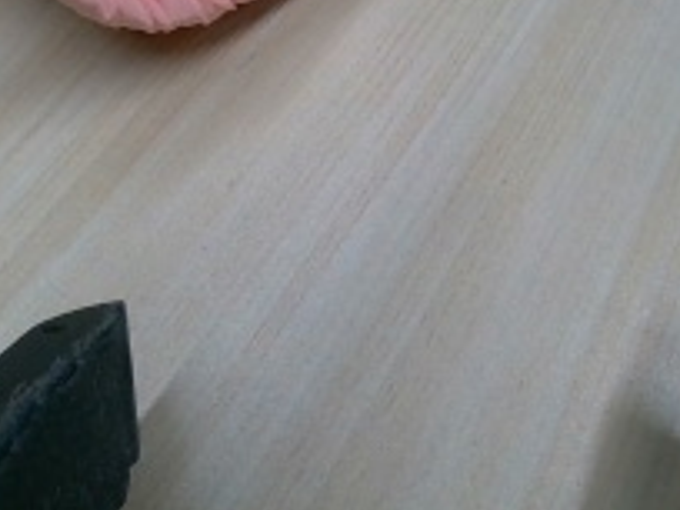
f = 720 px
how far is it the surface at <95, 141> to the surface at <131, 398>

61 mm

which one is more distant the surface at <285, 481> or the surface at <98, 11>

The surface at <98, 11>

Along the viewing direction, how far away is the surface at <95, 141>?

132 mm

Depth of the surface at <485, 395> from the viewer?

106 mm

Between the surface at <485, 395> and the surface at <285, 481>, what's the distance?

32 mm

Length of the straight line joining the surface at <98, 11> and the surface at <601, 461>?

105 mm

